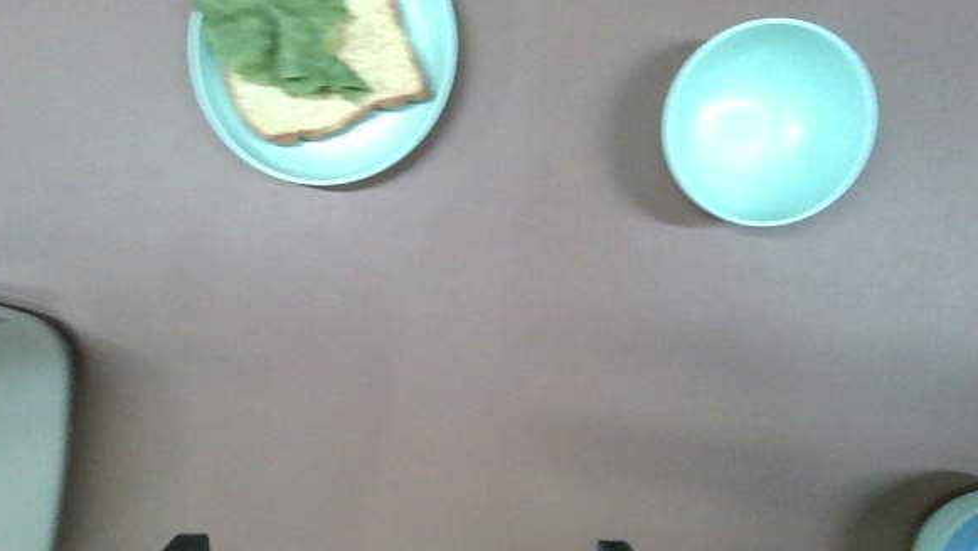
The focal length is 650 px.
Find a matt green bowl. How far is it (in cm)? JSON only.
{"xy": [770, 110], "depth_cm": 47.2}
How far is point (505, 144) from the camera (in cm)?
50.0
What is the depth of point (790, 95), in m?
0.465
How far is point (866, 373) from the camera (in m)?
0.496
